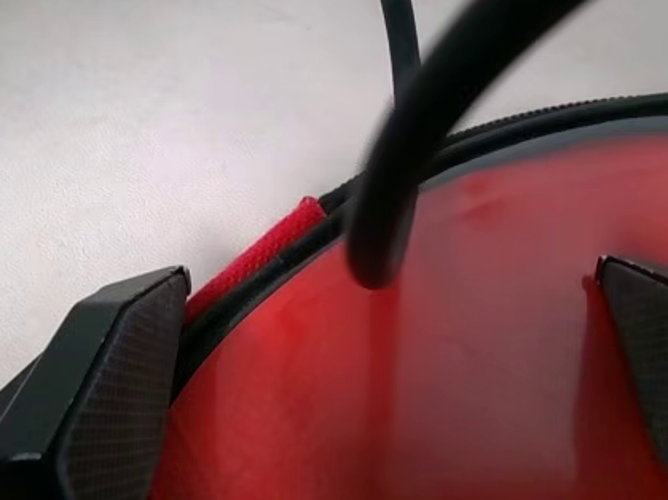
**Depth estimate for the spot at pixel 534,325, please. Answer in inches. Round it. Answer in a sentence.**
The z-distance from the camera to the spot at pixel 534,325 is 4 inches.

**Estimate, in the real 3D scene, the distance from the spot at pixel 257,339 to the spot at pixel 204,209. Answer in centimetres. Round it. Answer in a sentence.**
The actual distance between the spot at pixel 257,339 and the spot at pixel 204,209 is close to 4 centimetres.

